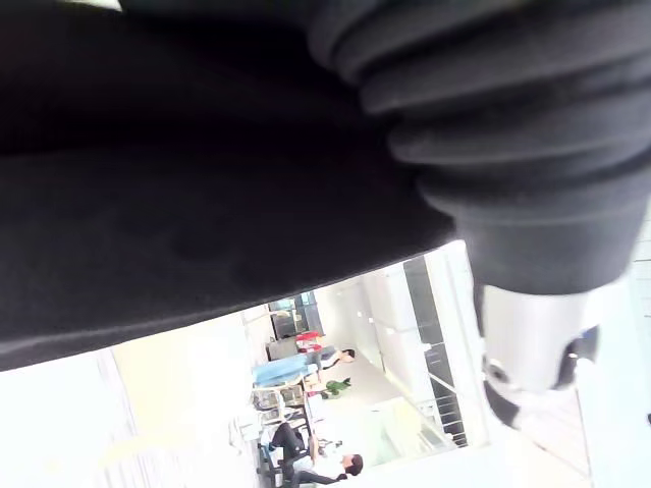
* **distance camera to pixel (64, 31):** 8 centimetres.
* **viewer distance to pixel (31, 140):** 8 centimetres.
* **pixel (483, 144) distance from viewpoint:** 5 centimetres.
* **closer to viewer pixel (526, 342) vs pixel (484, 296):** Pixel (484, 296).
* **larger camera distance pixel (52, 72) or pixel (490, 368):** Pixel (490, 368).
